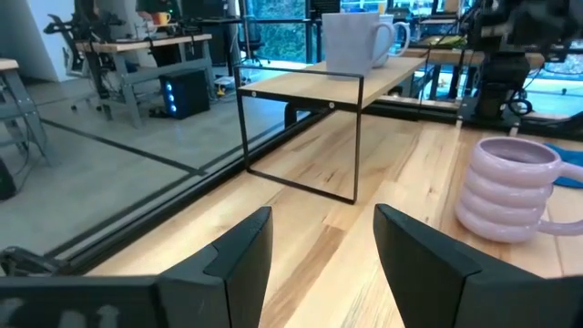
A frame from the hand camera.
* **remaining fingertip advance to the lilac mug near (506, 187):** 19.0 cm
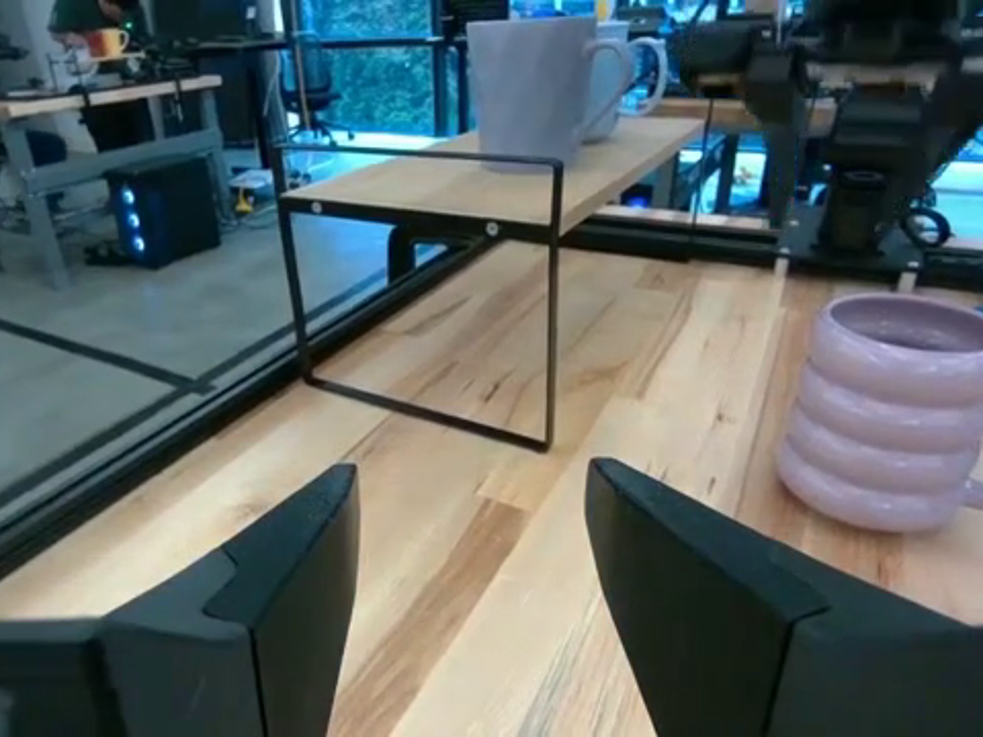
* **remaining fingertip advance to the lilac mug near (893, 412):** 18.9 cm
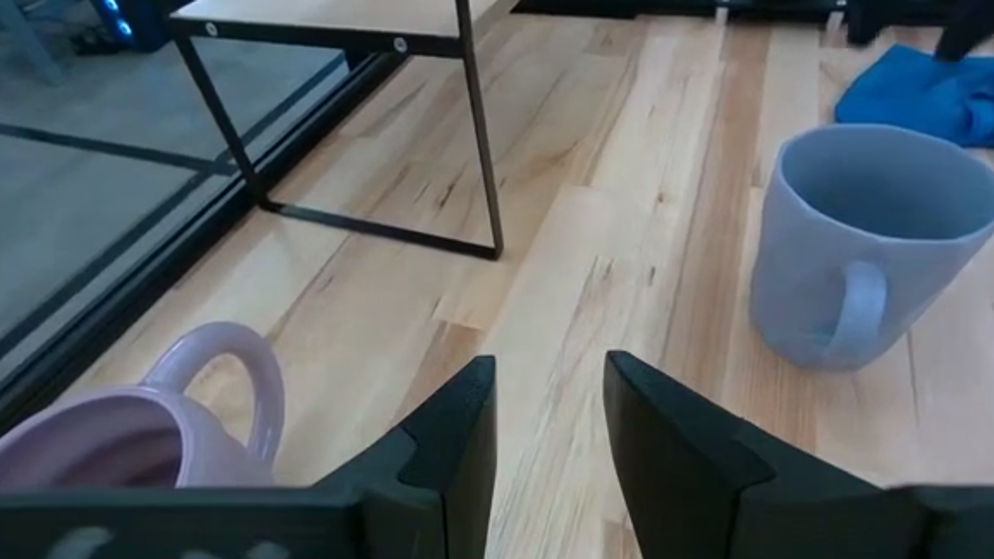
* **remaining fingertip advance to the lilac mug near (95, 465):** 6.7 cm
